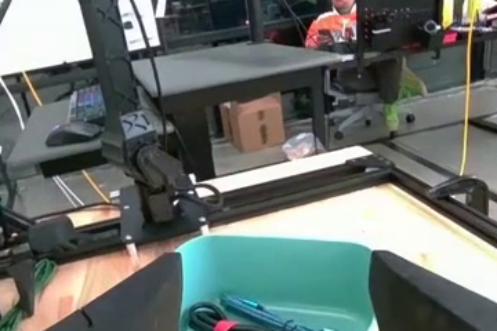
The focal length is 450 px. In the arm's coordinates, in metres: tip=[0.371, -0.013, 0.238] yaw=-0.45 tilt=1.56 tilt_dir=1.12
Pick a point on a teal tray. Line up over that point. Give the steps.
Teal tray: at (303, 276)
Spot straight below the gripper: below the image
Offset right in the image ≈ 0.026 m
Offset up in the image ≈ 0.301 m
Image right, in the arm's axes = (cos(yaw), sin(yaw)) = (cos(-0.45), sin(-0.45)) = (0.900, -0.435)
Image up, in the arm's axes = (-sin(yaw), cos(yaw)) = (0.435, 0.900)
Move = offset right × image right + offset up × image up = 0.026 × (0.900, -0.435) + 0.301 × (0.435, 0.900) = (0.154, 0.260) m
New position = tip + move = (0.371, -0.013) + (0.154, 0.260) = (0.525, 0.247) m
Length of the move = √(0.154² + 0.260²) = 0.302 m
Lined up to begin with (within 0.02 m)? 0.302 ≥ 0.02, so no
